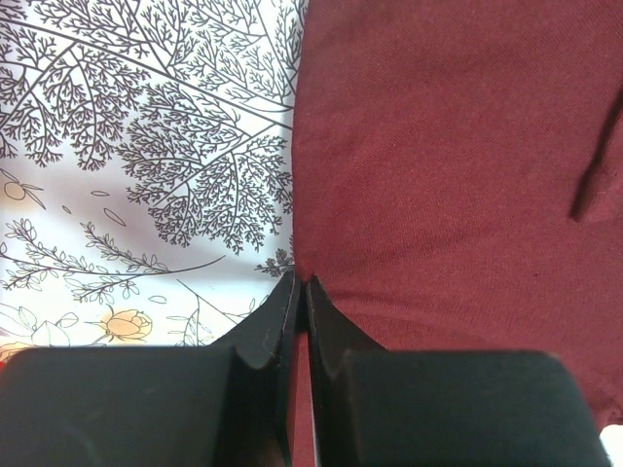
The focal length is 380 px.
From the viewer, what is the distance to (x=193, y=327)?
0.539ft

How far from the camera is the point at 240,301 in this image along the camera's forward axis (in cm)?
15.9

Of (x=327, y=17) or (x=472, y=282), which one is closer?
(x=327, y=17)

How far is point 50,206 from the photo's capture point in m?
0.133

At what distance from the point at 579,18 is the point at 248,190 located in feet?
0.377

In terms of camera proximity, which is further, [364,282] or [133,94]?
[364,282]

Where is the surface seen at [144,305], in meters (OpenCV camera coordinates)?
(-0.066, 0.028, 0.157)

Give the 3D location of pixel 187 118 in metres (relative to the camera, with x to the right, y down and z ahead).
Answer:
(-0.037, -0.038, 0.121)

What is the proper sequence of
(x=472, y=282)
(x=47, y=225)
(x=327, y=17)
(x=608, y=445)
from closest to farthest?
(x=327, y=17), (x=47, y=225), (x=472, y=282), (x=608, y=445)

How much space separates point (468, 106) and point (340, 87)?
43mm

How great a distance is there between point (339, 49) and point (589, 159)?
99mm

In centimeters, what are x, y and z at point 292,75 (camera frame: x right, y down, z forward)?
(-0.3, -5.0, 11.7)

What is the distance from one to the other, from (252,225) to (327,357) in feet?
0.258

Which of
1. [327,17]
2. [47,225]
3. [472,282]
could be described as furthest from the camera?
[472,282]

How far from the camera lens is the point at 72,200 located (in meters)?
0.132

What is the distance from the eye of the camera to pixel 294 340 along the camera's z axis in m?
0.088

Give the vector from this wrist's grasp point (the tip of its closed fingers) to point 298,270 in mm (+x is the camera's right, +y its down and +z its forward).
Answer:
(-1, -5, 2)

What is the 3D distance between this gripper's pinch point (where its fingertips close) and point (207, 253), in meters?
0.037

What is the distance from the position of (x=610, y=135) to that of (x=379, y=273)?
0.308 feet

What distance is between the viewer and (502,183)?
5.42 inches

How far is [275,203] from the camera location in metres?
0.138

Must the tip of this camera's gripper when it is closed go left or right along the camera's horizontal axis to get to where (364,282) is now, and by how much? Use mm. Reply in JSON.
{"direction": "right", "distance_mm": 26}

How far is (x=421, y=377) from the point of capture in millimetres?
32

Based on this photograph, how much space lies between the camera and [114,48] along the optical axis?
110mm

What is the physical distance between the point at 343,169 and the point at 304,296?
0.148 ft

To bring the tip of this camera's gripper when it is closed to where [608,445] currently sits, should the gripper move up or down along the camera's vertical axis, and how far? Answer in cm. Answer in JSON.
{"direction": "down", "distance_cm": 10.7}

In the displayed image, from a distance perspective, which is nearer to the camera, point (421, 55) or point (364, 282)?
point (421, 55)
